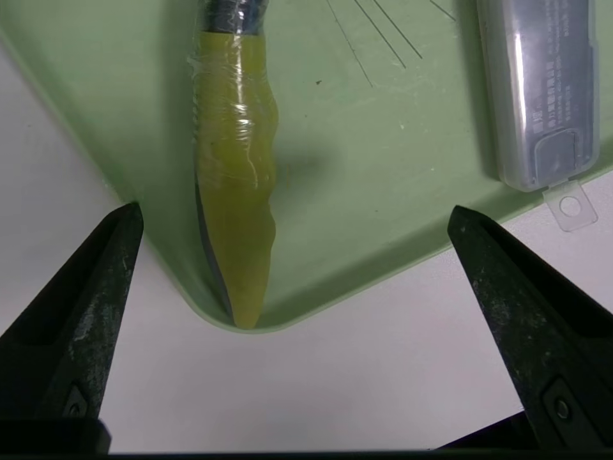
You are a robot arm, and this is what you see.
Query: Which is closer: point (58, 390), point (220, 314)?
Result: point (58, 390)
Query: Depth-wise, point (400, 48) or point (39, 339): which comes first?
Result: point (39, 339)
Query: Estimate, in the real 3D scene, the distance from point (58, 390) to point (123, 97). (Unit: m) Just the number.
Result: 0.115
